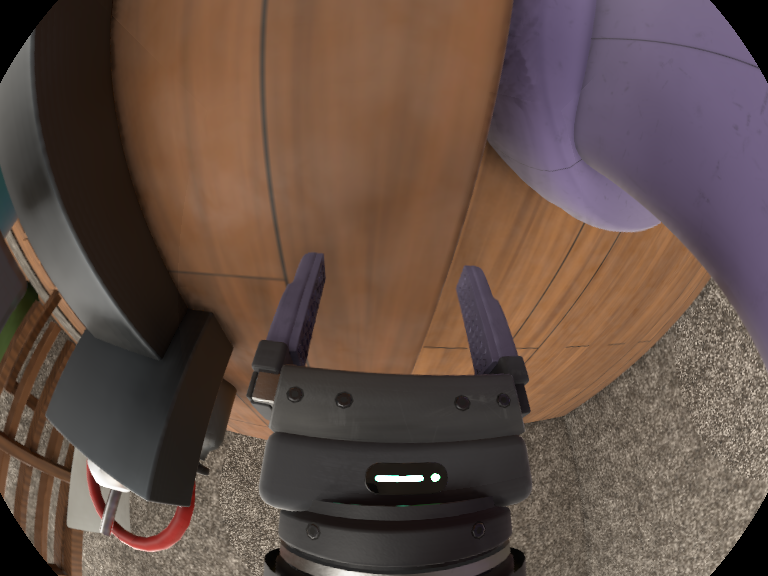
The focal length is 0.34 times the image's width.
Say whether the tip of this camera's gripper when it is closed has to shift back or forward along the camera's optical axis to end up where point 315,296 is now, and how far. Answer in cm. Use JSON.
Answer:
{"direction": "back", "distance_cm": 2.0}

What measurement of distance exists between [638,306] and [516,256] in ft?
2.214

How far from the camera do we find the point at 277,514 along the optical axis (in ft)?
3.253

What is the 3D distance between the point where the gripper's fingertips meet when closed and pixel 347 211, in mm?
41

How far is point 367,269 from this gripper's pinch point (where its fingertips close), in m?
0.038

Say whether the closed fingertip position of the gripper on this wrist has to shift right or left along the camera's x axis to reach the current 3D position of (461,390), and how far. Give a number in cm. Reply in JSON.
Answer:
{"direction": "right", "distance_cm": 1.7}

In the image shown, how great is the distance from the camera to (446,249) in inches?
6.00

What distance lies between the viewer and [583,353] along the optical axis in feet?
2.759

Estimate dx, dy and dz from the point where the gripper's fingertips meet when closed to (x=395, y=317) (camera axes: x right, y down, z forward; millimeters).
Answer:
(4, 31, 67)

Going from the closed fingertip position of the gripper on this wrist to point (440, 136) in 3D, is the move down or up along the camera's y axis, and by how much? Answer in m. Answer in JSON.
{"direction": "up", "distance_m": 0.062}

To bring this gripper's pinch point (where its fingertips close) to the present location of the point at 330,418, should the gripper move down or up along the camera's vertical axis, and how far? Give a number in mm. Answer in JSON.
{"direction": "down", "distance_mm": 41}

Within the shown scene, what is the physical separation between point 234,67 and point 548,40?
0.764 feet

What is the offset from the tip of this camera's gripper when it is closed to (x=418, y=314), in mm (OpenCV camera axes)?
(21, 28, 64)

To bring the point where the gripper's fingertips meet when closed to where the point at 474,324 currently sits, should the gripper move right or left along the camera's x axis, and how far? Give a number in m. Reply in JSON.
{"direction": "right", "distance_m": 0.034}

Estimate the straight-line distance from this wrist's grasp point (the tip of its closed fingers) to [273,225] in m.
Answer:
0.076

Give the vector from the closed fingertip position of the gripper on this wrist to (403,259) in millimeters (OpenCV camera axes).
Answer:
(7, -9, 28)

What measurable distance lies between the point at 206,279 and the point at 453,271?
0.482m

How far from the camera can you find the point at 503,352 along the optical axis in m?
0.088

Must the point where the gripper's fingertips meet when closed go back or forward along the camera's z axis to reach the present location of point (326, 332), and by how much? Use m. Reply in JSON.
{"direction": "forward", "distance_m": 0.083}

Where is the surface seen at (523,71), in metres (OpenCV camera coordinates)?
(0.121, -0.188, 0.149)
